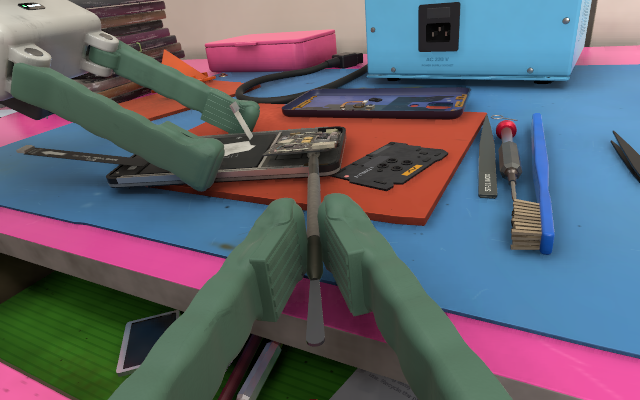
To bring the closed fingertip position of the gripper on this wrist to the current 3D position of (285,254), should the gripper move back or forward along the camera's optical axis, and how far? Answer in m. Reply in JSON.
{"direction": "back", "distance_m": 0.026}

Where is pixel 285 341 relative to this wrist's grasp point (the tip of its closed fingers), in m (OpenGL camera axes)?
(-0.012, -0.046, -0.002)

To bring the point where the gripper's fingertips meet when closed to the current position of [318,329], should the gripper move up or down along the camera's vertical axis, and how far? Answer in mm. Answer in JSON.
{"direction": "down", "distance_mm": 26}

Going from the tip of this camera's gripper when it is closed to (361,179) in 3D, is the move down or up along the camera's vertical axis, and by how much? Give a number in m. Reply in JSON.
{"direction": "up", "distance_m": 0.025}

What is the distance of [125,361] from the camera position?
0.824ft

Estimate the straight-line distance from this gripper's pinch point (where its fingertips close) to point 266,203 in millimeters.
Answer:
82

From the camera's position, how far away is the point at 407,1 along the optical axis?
454 millimetres

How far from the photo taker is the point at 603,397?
0.407ft

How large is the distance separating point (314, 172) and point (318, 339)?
12.5cm

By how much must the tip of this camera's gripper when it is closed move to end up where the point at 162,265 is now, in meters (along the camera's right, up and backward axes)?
(-0.075, -0.019, -0.034)

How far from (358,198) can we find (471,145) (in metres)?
0.115

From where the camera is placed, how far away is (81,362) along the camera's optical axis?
0.257 meters

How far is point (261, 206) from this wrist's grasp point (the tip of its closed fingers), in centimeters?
8.3

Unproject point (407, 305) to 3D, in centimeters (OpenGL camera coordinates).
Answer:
(2.3, -2.7, -11.0)

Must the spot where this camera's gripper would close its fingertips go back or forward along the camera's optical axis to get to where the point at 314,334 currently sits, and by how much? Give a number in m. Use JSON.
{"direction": "back", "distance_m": 0.051}

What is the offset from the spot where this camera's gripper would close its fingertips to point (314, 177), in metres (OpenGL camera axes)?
(-0.001, 0.025, -0.051)

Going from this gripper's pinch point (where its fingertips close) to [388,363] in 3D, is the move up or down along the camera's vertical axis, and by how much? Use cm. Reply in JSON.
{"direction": "down", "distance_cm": 4.7}

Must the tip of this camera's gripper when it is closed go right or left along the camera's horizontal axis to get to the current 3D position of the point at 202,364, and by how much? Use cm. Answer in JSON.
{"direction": "left", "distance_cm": 2.7}

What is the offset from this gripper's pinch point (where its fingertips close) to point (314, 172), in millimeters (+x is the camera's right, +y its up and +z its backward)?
(-1, 28, -58)
